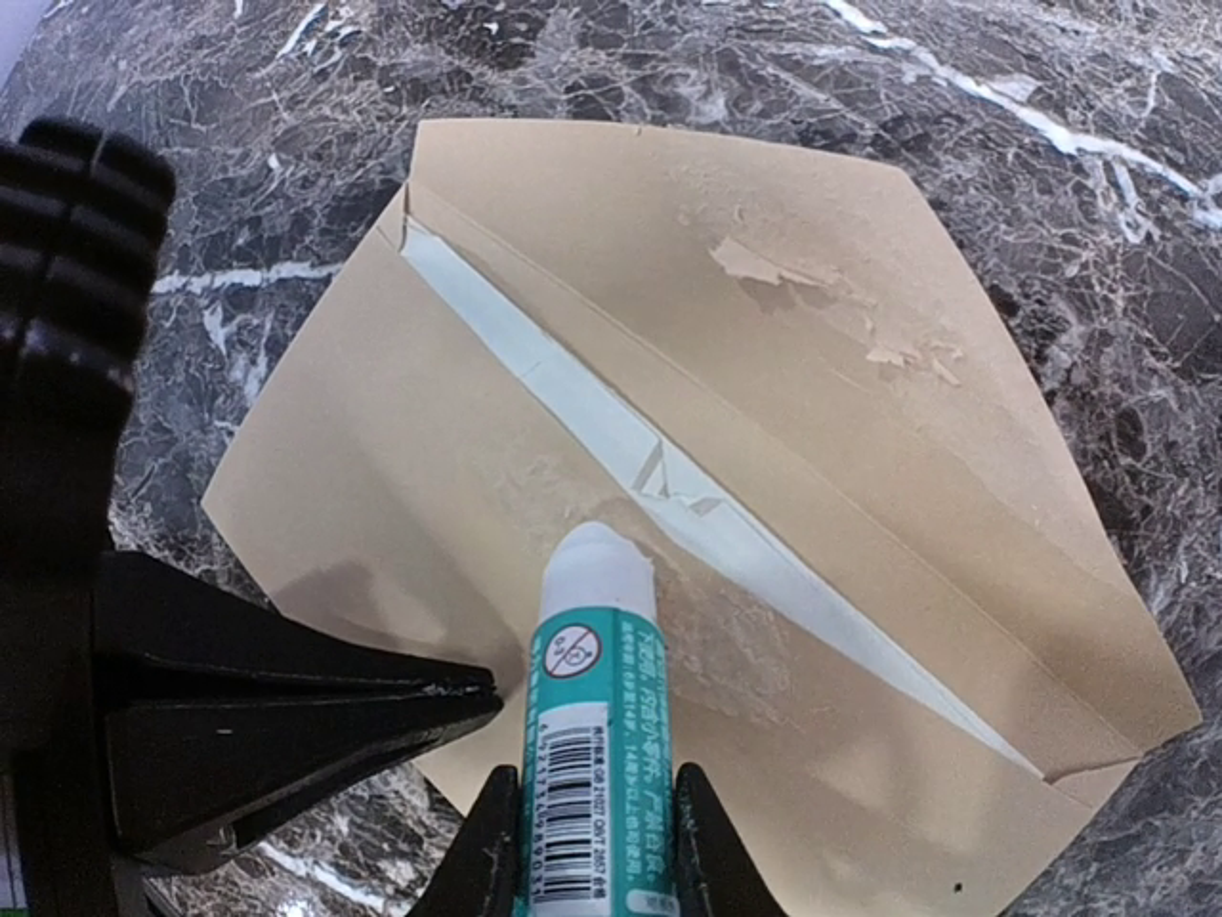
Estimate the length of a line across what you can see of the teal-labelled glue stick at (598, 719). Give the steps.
Real span ≈ 2.1 cm
Edges: (527, 719), (669, 719)
Span in the image = 669 − 527 = 142 px
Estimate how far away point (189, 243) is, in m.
0.187
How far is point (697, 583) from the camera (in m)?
0.123
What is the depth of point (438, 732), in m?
0.113
